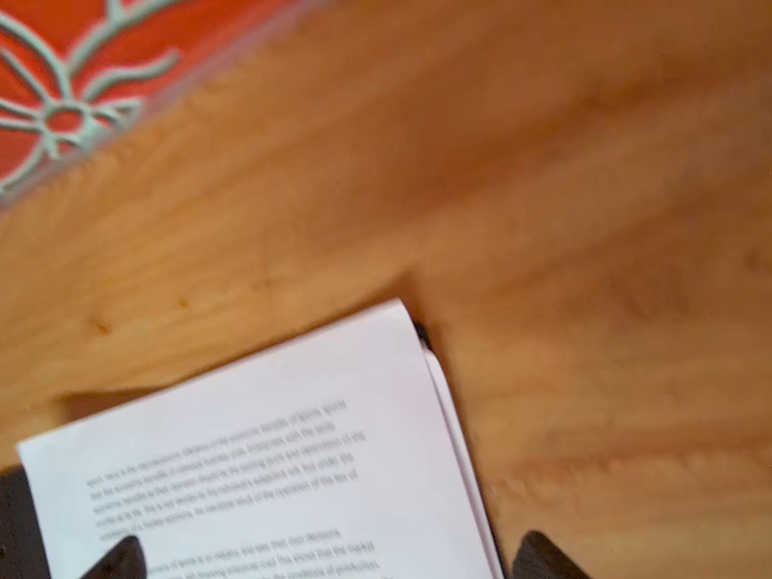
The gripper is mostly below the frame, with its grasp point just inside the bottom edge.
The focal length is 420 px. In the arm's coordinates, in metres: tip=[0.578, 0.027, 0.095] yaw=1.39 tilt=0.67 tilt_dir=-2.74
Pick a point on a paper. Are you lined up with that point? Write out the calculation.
Paper: pixel (282, 482)
Where the gripper would land if lowered straight down: (402, 473)
Gap right in the picture ≈ -0.051 m
Gap up in the picture ≈ -0.008 m
Picture right, in the arm's axes = (cos(yaw), sin(yaw)) = (cos(1.39), sin(1.39)) = (0.180, 0.984)
Picture up, in the arm's axes = (-sin(yaw), cos(yaw)) = (-0.984, 0.180)
Move = gap right × picture right + gap up × picture up = -0.051 × (0.180, 0.984) + (-0.008) × (-0.984, 0.180) = (-0.001, -0.052) m
New position = tip + move = (0.578, 0.027) + (-0.001, -0.052) = (0.577, -0.025) m
Length of the move = √((-0.001)² + (-0.052)²) = 0.052 m
Lined up (within 0.02 m)? 0.052 ≥ 0.02, so no
